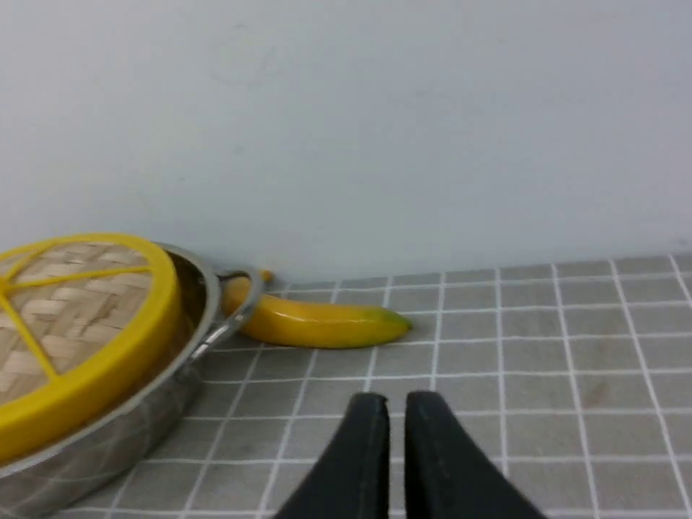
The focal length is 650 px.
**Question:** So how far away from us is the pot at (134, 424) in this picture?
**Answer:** 0.401 m

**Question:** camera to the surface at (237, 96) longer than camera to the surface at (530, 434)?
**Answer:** Yes

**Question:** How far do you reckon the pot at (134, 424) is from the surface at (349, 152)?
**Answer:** 0.277 m

